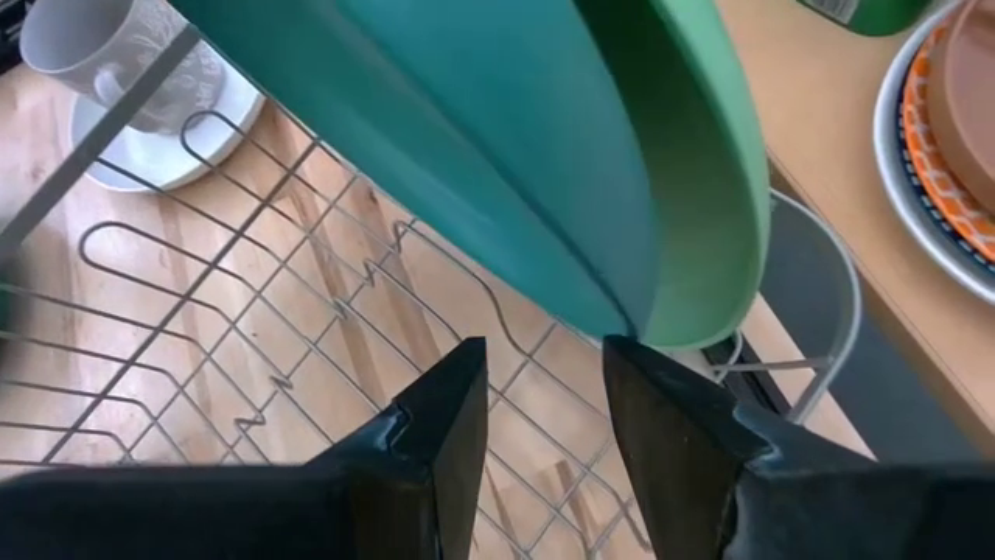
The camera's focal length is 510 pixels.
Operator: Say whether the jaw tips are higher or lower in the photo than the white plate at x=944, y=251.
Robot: Lower.
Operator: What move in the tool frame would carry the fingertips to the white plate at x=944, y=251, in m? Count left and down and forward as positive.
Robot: [-0.217, 0.021, 0.150]
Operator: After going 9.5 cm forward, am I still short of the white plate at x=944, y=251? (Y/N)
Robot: Y.
